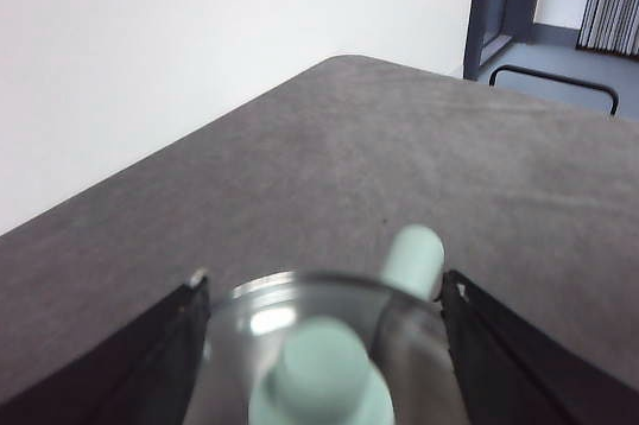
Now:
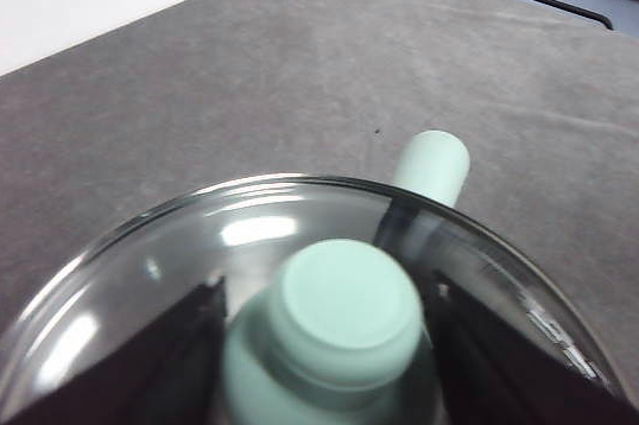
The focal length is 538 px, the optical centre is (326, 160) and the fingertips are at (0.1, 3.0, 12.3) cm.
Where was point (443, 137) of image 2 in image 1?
[422, 232]
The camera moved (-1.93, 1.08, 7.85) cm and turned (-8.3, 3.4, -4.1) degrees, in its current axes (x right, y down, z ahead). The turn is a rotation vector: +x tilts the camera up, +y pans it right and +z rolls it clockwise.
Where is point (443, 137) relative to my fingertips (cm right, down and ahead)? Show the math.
Same point in image 1: (422, 232)
Lens distortion: small
With the camera's turn undone = (422, 232) rotated by (8.3, -3.4, 4.1) degrees = (386, 159)
Parallax in x = 386 - 443 = -57 px
Pixels from centre = 386 - 326 = 60 px
Depth = (focal length · move right - pixels from centre · move ahead) / parallax = (538 · (-1.93) - 60 · 7.85) / (-57) = (-1038.34 - 471) / (-57) = -1509.34 / (-57) = 26.5 cm
Right of the camera = (x - centre x) · depth / focal length = (443 - 326) · 26.5 / 538 = 5.8 cm
Down from the camera = (y - centre y) · depth / focal length = (137 - 160) · 26.5 / 538 = -1.1 cm
From the fingertips = (right, down, depth) - fingertips = (5.8, -1.1, 26.5) - (0.1, 3.0, 12.3) = (5.7, -4.1, 14.2) cm
Would closing now pinch that exact spot? no
